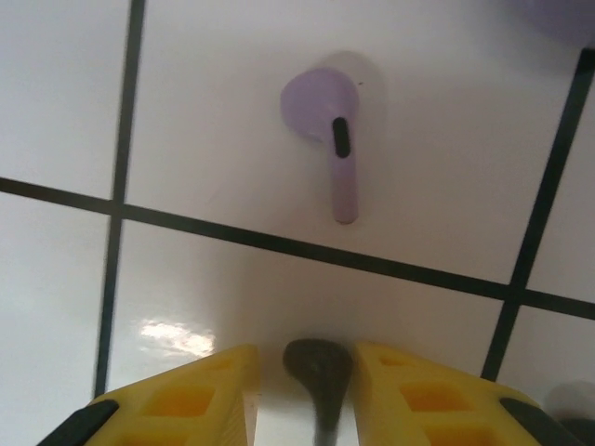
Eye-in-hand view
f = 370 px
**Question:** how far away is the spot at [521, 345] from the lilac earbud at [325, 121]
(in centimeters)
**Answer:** 7.0

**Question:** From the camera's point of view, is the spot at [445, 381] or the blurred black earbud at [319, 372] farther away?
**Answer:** blurred black earbud at [319, 372]

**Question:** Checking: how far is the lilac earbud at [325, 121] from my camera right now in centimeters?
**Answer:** 7.6

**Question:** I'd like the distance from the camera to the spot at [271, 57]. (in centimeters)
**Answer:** 8.3

